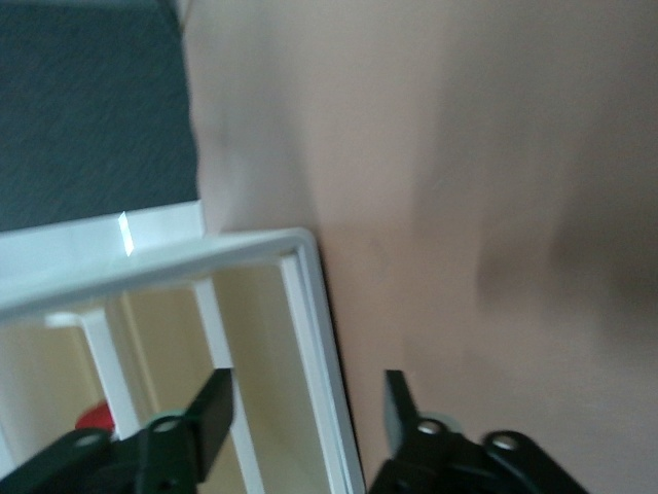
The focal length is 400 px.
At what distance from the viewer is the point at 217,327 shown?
283 millimetres

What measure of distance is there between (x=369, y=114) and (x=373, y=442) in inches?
9.52

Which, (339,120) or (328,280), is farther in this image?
(328,280)

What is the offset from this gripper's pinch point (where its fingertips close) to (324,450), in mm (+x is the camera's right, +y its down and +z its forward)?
(4, 107, 173)

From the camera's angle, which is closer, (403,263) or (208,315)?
(403,263)

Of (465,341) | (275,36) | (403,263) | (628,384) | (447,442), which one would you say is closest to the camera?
(447,442)

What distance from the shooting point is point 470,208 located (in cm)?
17.3

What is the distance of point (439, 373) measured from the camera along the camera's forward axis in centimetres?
21.8

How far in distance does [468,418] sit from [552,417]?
0.05 m

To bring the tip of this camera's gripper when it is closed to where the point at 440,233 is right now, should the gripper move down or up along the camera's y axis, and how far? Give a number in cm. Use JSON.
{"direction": "up", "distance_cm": 7.1}

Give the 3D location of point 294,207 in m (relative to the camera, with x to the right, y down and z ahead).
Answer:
(-0.032, -0.038, 0.342)

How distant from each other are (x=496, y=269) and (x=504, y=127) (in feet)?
0.19

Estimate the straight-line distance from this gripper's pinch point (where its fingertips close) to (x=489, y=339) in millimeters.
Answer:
86

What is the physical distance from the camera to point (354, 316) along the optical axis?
0.29 metres

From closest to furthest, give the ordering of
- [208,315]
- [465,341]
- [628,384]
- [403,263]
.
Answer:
[628,384] → [465,341] → [403,263] → [208,315]

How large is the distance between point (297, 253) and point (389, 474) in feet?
0.74

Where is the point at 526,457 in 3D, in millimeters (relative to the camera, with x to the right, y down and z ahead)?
(49, 51, 99)

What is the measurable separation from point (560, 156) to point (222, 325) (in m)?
0.23

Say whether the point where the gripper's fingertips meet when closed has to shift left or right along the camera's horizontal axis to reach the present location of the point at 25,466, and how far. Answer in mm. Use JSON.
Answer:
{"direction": "left", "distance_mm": 65}

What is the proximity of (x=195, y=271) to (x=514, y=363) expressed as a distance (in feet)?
0.65

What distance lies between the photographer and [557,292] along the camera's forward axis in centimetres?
14.6

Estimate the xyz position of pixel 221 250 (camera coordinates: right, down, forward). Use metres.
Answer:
(-0.076, -0.001, 0.275)

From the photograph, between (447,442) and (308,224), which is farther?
(308,224)

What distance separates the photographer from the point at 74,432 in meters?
0.11

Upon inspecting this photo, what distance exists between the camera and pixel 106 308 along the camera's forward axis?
0.25 metres

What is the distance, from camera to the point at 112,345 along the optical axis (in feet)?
0.78

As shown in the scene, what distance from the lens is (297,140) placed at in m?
0.31
